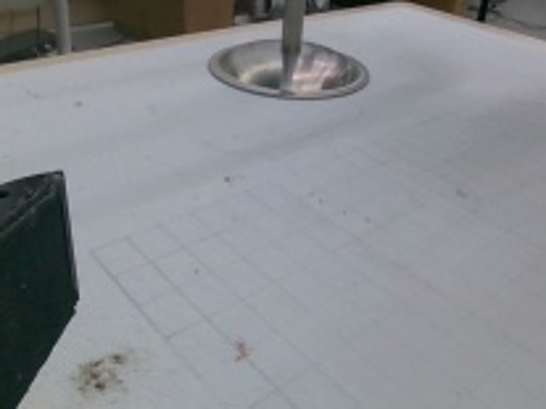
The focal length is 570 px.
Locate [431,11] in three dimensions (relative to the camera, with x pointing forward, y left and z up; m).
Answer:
(0.791, -0.224, 0.272)

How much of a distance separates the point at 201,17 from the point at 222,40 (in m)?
1.906

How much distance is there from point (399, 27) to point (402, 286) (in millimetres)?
503

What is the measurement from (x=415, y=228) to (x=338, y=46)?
34.6 cm

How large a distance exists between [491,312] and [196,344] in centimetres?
13.8

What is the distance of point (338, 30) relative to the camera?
2.207 feet

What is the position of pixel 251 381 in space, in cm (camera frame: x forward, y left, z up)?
(22.9, 0.8, -6.9)

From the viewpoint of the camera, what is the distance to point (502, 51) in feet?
2.118

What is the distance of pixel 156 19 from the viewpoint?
2.440m

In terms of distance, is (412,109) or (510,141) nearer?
(510,141)

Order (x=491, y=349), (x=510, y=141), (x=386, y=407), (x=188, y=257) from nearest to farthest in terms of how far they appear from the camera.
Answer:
1. (x=386, y=407)
2. (x=491, y=349)
3. (x=188, y=257)
4. (x=510, y=141)

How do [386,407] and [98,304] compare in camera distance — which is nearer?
[386,407]

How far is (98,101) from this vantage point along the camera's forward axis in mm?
442

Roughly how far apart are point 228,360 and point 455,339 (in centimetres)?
10.1

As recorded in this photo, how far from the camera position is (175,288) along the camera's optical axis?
0.270 metres

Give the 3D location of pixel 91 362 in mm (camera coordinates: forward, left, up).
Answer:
(231, 72, -62)

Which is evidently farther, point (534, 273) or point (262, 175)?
point (262, 175)

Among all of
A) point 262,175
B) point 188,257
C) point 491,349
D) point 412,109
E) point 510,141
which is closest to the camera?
point 491,349

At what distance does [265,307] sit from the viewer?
0.265 m

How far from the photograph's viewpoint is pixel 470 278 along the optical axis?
29.2cm

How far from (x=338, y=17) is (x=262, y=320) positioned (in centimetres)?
55.4

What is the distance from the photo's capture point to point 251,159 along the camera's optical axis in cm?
38.1

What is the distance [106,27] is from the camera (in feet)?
8.700
